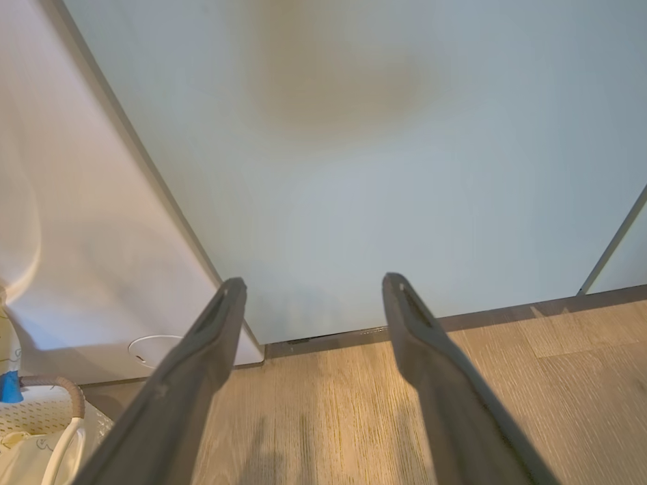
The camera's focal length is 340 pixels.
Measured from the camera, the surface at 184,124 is 21.8 cm away.
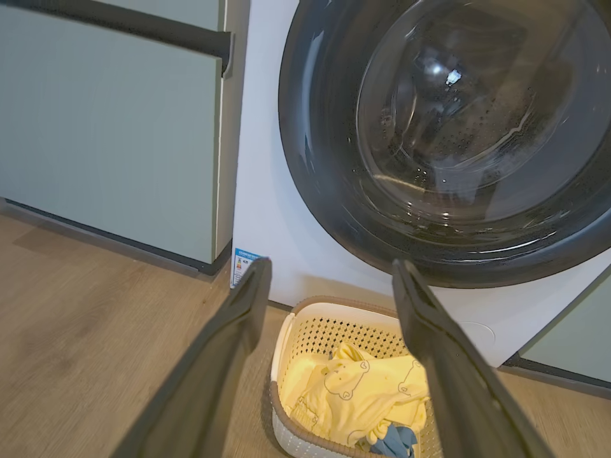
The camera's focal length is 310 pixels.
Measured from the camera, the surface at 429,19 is 32.6 cm away.
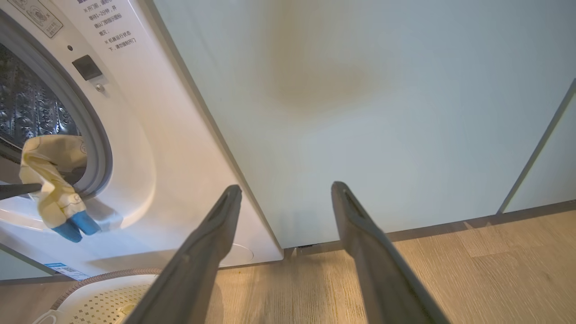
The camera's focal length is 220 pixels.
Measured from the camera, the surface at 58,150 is 31.2 cm away.
